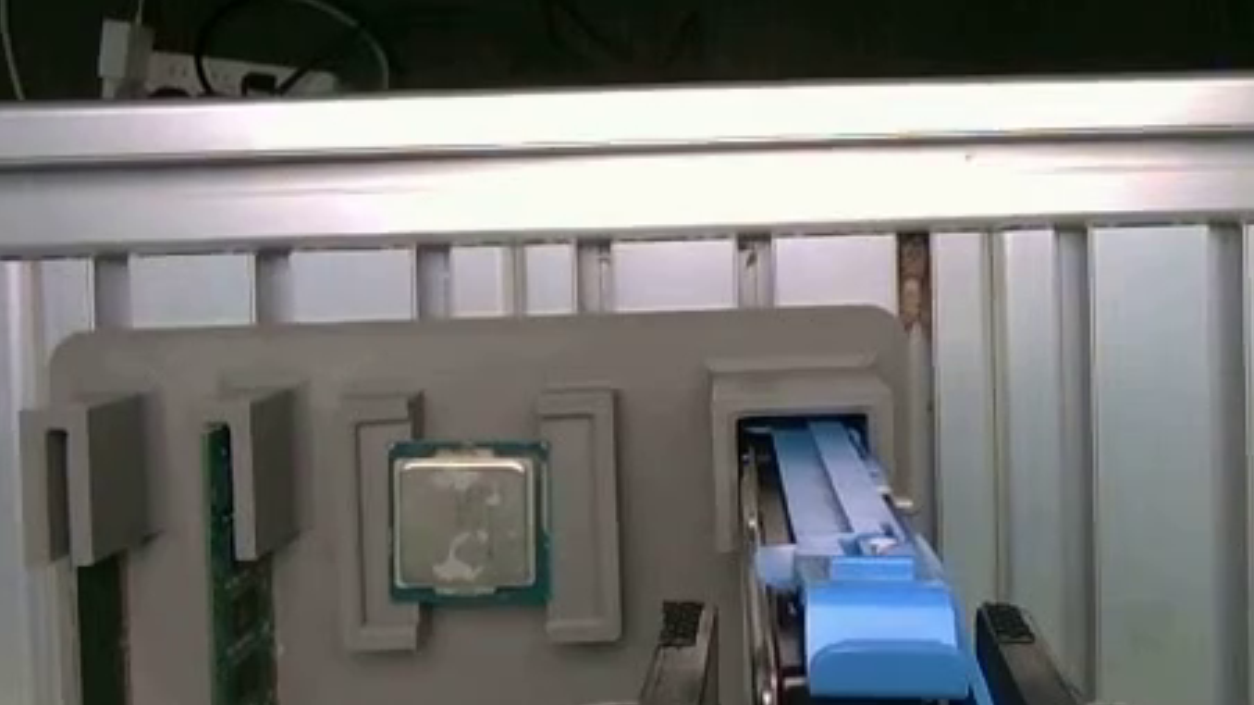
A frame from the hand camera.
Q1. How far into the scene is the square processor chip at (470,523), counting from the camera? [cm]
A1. It's about 25.1 cm away.

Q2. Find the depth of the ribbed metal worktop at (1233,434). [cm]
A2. Approximately 27.8 cm.

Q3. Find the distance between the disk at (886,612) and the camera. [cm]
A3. I'd say 12.7 cm.

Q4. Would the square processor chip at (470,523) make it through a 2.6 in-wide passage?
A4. Yes.

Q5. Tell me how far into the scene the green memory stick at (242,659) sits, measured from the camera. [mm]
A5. The camera is 244 mm from the green memory stick at (242,659).

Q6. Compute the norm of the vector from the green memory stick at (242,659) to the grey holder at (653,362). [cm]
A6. Estimated: 11.3 cm.

